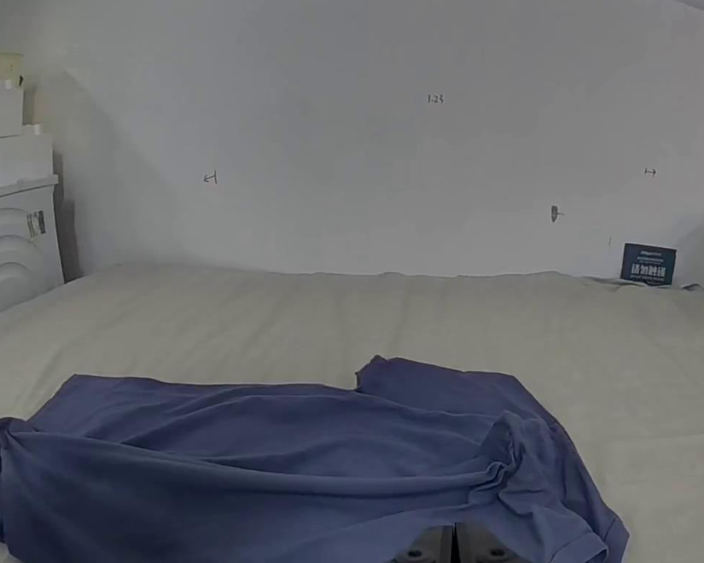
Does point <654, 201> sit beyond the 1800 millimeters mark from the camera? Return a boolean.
False
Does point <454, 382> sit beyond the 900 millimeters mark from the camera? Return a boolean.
False
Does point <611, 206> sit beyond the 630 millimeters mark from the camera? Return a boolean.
True
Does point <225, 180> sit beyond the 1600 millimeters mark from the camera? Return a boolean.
False
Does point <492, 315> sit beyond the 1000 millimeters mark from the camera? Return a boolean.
False
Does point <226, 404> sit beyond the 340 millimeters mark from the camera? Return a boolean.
True
